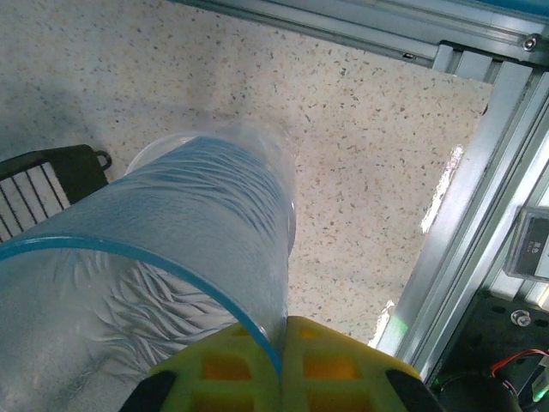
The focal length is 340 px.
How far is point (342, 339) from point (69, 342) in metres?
0.088

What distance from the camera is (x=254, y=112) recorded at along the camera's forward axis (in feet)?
0.901

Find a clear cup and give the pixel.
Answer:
[171,249]

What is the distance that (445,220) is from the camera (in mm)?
277

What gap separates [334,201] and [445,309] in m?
0.145

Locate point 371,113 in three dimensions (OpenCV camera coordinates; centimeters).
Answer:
(7.4, -7.4, 26.0)

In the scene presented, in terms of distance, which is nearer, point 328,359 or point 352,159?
point 328,359

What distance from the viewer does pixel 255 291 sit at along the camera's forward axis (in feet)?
0.252

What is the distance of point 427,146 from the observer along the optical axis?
260 mm

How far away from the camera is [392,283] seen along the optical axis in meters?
0.298

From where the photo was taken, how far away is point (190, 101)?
0.281 metres

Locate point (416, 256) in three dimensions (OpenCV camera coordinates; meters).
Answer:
(0.121, 0.040, 0.287)

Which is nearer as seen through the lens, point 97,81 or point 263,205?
point 263,205

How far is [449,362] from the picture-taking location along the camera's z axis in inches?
11.95

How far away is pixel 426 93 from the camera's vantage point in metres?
0.249

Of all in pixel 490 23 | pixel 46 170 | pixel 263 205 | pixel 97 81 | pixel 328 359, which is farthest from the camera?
pixel 46 170

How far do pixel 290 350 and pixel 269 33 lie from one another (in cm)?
24.8

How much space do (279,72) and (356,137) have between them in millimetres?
79
